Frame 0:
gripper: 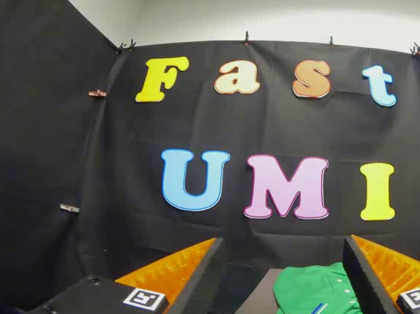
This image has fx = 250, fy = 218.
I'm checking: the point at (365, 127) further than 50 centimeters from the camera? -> Yes.
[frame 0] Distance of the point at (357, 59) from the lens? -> 107.8 centimeters.
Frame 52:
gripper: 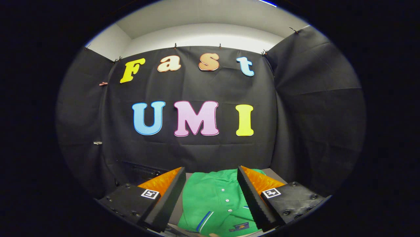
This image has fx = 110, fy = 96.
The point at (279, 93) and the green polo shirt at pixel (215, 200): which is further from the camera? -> The point at (279, 93).
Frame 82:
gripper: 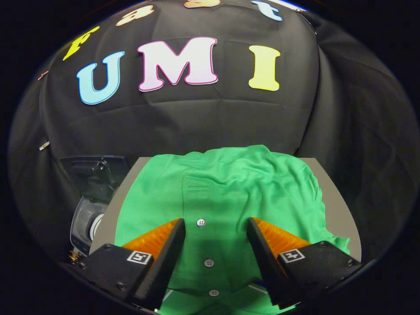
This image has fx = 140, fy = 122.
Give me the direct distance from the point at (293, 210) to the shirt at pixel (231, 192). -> 8.0 centimeters.
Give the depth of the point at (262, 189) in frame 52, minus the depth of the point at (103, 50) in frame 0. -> -129.5 centimeters.
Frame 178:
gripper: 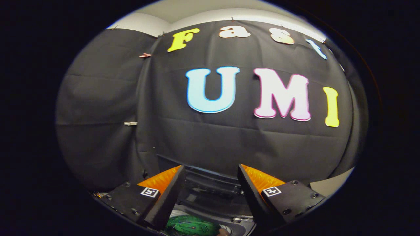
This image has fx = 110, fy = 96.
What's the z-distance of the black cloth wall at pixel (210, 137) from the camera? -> 59.9 centimeters.
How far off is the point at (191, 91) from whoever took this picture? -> 62.0 centimeters.
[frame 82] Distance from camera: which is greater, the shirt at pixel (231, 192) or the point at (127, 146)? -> The point at (127, 146).
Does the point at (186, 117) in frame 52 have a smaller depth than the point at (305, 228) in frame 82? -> No.
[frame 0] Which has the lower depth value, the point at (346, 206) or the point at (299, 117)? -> The point at (346, 206).
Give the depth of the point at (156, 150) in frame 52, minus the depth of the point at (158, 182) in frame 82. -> 59.8 centimeters.
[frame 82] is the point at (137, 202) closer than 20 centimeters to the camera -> Yes.
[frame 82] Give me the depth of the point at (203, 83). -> 56.5 centimeters.
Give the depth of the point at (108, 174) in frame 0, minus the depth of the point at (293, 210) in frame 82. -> 108.8 centimeters.
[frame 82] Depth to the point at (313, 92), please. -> 56.3 centimeters.
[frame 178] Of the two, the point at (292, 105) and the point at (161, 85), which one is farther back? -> The point at (161, 85).
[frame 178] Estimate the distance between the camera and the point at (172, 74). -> 66.0 centimeters.
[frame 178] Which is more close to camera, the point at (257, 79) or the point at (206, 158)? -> The point at (257, 79).
